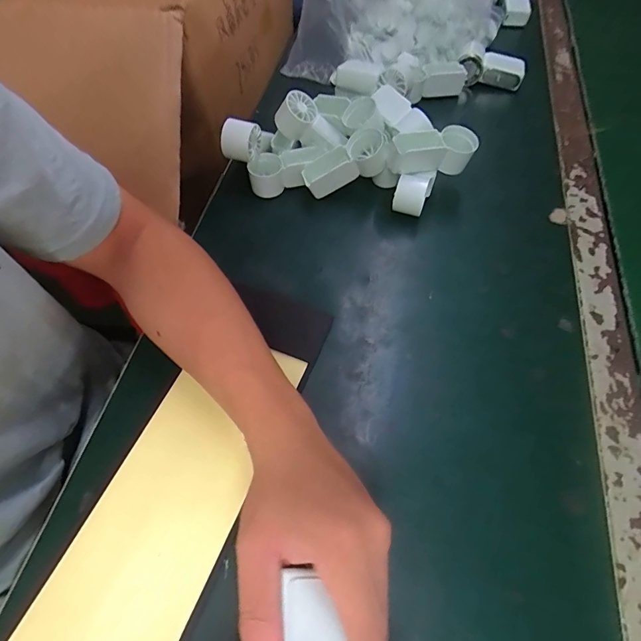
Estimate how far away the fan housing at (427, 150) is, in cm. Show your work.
Endpoints: (390, 147), (478, 147)
Real size ≈ 9.5 cm
Apparent size = 478 - 390 = 88 px
Focal length ≈ 380 px
Depth = focal length · real size / apparent size = 380 · 9.5 / 88 = 41.0 cm
